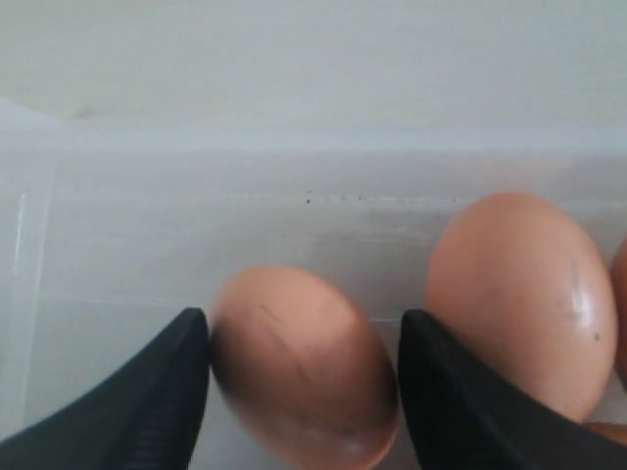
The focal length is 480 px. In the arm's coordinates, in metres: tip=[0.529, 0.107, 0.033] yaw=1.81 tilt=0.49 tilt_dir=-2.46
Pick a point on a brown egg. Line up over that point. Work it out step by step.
Brown egg: pixel (304, 369)
Where the gripper would land: (309, 344)
Gap right in the image ≈ 0.003 m
Gap up in the image ≈ -0.002 m
Image right, in the arm's axes = (cos(yaw), sin(yaw)) = (cos(1.81), sin(1.81)) = (-0.237, 0.972)
Image up, in the arm's axes = (-sin(yaw), cos(yaw)) = (-0.972, -0.237)
Move = gap right × image right + gap up × image up = 0.003 × (-0.237, 0.972) + (-0.002) × (-0.972, -0.237) = (0.001, 0.003) m
New position = tip + move = (0.529, 0.107) + (0.001, 0.003) = (0.530, 0.110) m
Distance to move = √(0.001² + 0.003²) = 0.003 m
Lined up to begin with (within 0.02 m)? 0.003 < 0.02, so yes
